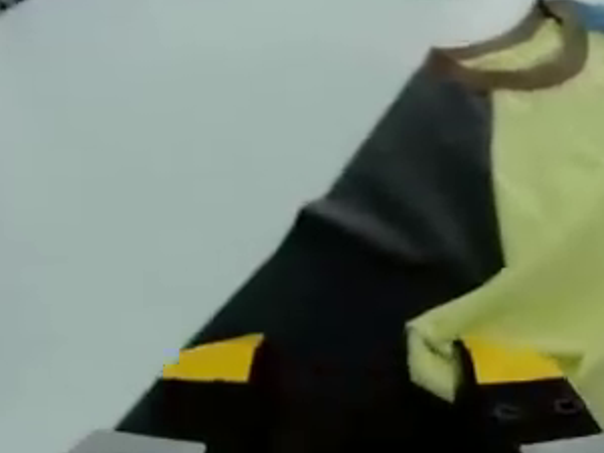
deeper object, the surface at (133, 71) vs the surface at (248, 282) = surface at (133, 71)
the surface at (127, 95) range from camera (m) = 0.305
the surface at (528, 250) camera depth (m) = 0.162
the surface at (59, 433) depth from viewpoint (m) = 0.157
